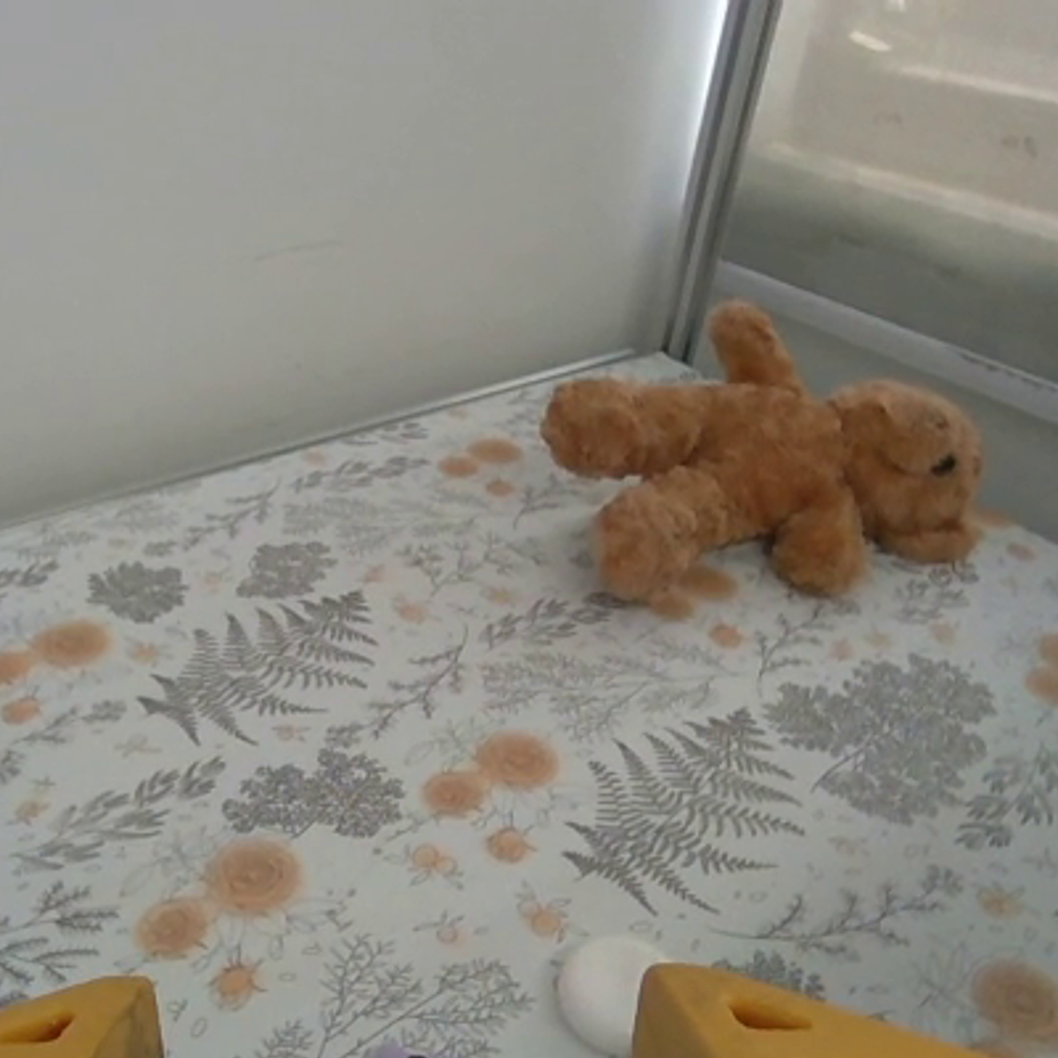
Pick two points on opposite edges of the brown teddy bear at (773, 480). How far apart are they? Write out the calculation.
Physical size ≈ 20.3 cm
Edge pixels: (724, 304), (805, 591)
Size in pixels = √((805 − 724)² + (591 − 304)²) = 298 px
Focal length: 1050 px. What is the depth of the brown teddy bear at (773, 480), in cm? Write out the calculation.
Distance from the camera = focal length × physical size / size in pixels = 1050 × 20.3 / 298 = 71.5 cm
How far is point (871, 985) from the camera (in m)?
0.43
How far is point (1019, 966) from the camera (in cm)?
44.0
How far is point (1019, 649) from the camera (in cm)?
62.2
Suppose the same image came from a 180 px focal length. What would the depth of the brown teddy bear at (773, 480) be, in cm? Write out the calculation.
Distance from the camera = focal length × physical size / size in pixels = 180 × 20.3 / 298 = 12.3 cm
